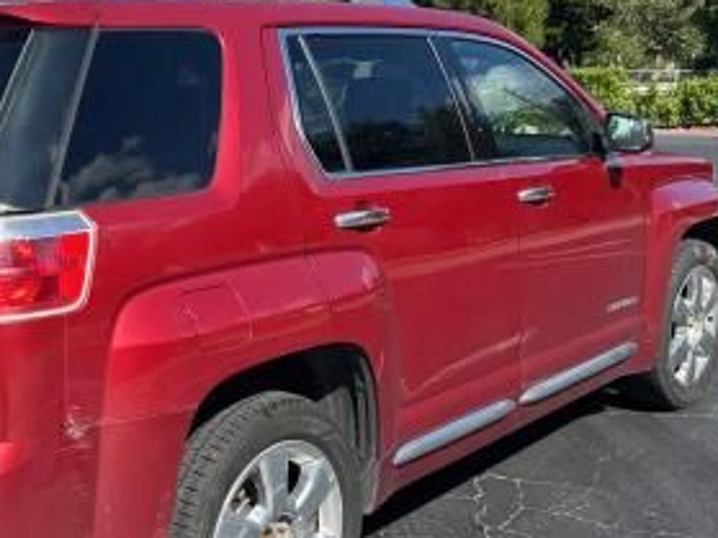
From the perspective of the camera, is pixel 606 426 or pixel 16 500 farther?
pixel 606 426

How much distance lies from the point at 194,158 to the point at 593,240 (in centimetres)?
219

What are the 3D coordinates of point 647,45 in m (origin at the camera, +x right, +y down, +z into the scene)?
(10.69, -8.33, 47.72)

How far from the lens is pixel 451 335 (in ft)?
12.8

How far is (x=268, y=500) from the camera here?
10.5ft

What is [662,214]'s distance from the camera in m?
5.36

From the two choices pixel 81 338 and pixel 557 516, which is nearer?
pixel 81 338

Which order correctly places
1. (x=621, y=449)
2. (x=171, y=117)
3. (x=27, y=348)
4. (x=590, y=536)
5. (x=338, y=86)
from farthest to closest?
(x=621, y=449), (x=590, y=536), (x=338, y=86), (x=171, y=117), (x=27, y=348)

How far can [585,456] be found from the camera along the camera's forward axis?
5201 mm

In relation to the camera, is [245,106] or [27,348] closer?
[27,348]

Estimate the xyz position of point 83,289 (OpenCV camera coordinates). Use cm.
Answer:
(-59, 4, 262)

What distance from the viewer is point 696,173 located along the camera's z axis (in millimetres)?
5806

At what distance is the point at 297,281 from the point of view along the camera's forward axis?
3190 millimetres

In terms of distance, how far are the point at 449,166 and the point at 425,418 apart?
80 centimetres

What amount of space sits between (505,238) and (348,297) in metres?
0.97

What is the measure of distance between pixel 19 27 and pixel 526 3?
47.6 m

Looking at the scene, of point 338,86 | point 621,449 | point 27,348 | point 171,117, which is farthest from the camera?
point 621,449

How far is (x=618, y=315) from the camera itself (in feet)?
16.7

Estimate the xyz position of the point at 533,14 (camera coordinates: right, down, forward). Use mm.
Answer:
(6672, -9780, 48853)

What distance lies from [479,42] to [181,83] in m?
1.62

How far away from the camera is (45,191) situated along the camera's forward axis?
263 cm

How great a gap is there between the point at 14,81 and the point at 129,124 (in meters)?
0.29

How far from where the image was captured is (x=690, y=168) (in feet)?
18.9
